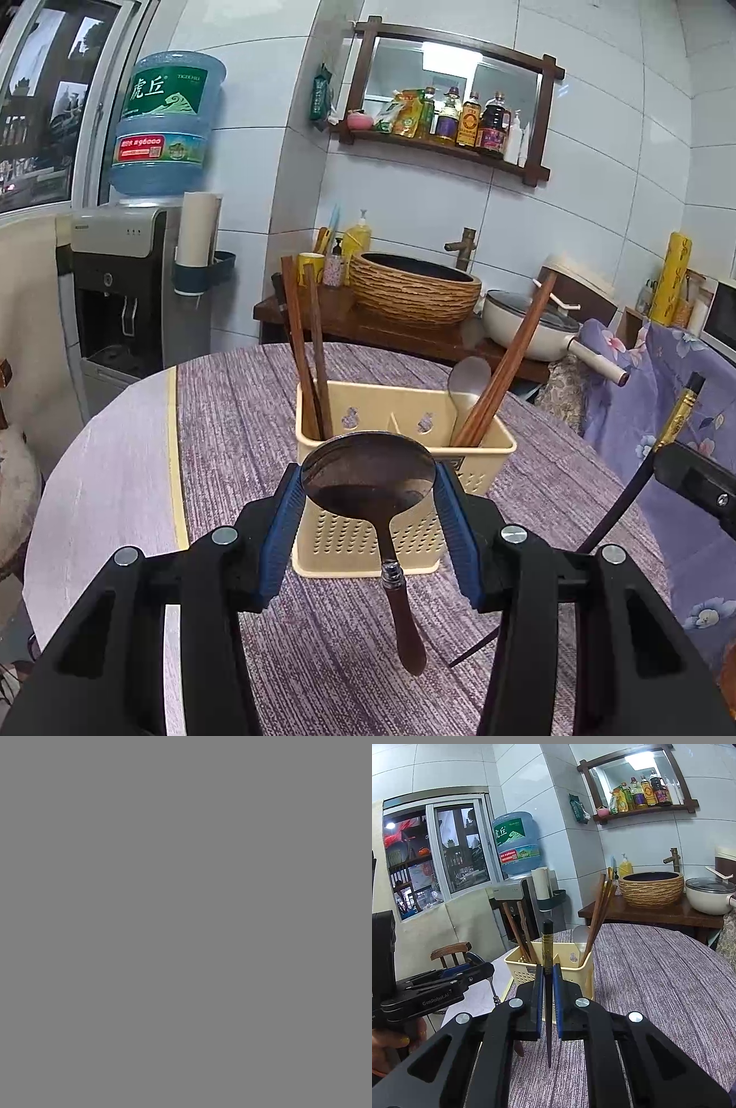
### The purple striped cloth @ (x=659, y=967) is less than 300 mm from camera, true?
Nope.

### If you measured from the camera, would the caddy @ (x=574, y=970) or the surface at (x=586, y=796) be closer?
The caddy @ (x=574, y=970).

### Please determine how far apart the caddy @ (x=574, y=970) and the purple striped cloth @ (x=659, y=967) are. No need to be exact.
Approx. 295 mm.

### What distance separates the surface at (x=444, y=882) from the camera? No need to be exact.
Approx. 881 mm.

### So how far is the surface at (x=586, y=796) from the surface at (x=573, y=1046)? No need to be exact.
Approx. 1410 mm.

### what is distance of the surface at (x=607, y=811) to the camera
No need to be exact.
Approx. 934 mm.

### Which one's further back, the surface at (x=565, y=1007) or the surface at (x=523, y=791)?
The surface at (x=523, y=791).

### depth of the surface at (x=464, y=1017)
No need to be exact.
Approx. 65 mm.

